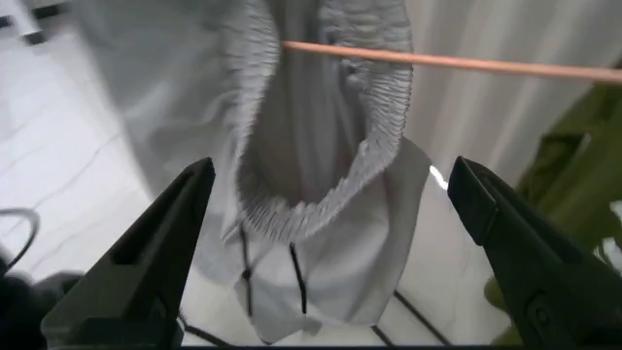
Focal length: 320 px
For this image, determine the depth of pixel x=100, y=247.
approximately 1.303 m
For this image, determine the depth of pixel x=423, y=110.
approximately 1.371 m
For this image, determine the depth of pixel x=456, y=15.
approximately 1.060 m
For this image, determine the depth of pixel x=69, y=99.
approximately 2.084 m
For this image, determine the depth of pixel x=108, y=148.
approximately 1.741 m
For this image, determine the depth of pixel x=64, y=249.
approximately 1.300 m
